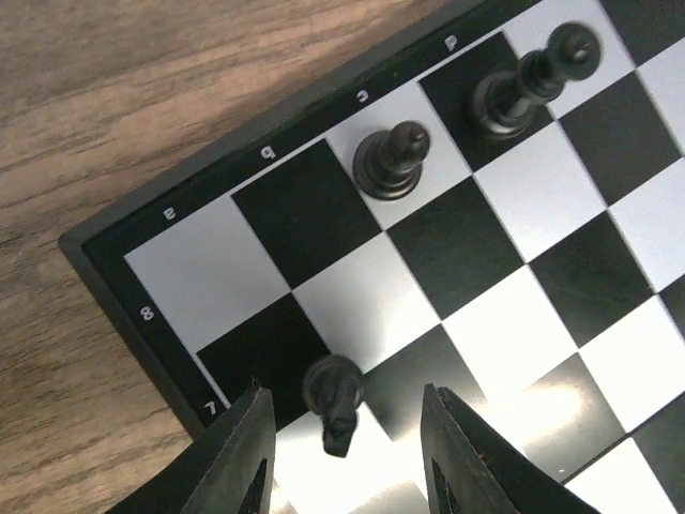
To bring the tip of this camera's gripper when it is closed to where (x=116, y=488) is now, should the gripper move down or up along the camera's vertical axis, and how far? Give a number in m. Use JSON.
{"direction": "down", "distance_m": 0.036}

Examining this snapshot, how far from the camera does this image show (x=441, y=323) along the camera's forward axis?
0.405ft

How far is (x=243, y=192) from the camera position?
117 mm

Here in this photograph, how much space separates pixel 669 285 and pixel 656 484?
0.207 feet

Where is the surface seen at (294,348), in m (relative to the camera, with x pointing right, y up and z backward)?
(-0.015, -0.025, -0.119)

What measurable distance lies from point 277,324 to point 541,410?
8.4 centimetres

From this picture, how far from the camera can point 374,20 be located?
5.40 inches

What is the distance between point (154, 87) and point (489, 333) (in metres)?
0.13

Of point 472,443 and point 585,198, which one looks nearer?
point 472,443

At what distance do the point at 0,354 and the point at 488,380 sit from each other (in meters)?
0.15

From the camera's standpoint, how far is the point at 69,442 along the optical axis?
12.8cm

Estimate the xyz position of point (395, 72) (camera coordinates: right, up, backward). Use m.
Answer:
(0.014, 0.055, -0.121)

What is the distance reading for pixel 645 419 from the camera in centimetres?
13.1

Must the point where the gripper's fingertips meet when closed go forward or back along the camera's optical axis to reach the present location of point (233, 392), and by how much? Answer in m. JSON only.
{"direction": "forward", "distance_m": 0.022}

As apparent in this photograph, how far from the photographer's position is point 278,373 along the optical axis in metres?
0.12

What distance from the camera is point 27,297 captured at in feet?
0.41

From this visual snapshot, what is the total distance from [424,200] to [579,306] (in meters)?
0.06

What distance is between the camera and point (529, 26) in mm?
125

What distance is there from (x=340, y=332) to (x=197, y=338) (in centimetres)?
4.0

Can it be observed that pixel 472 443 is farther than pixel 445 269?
No

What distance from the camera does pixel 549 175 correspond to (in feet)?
0.41

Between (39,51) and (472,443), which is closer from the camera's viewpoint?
(472,443)

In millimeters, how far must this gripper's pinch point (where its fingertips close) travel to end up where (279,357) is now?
31

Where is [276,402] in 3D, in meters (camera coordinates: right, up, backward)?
(-0.020, -0.040, -0.118)

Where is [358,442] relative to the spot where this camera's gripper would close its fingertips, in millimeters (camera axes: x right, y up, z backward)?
(3, -18, -26)
